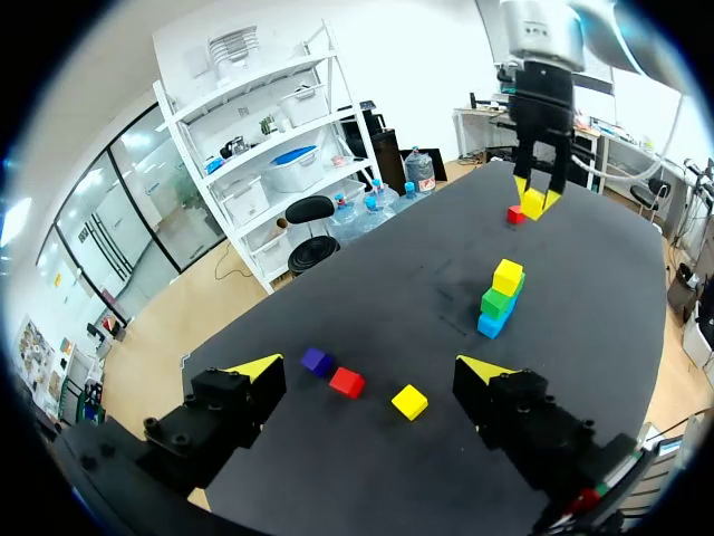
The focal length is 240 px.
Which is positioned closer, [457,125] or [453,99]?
[453,99]

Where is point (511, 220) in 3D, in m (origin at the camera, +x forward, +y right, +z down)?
(0.448, 0.321, -0.117)

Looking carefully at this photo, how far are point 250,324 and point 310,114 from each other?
1367mm

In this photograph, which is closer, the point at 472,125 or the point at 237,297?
the point at 237,297

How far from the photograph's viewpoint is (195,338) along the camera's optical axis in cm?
156.8

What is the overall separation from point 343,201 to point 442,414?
4.632 feet

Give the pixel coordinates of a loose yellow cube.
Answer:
(408, 402)

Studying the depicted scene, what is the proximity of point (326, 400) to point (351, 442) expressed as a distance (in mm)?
73

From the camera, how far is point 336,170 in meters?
1.580

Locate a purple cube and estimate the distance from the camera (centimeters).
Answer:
[317,360], 31.0 centimeters

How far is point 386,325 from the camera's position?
0.358 m

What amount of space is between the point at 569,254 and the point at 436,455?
428 millimetres

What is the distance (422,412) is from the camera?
0.813 ft

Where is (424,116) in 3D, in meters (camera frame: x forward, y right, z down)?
(2.052, 0.598, -1.662)

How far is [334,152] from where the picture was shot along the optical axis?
6.002ft

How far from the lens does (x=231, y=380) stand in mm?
67

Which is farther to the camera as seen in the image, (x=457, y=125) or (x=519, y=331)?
(x=457, y=125)

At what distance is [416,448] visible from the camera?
0.215 meters

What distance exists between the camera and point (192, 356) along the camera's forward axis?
40.4 cm
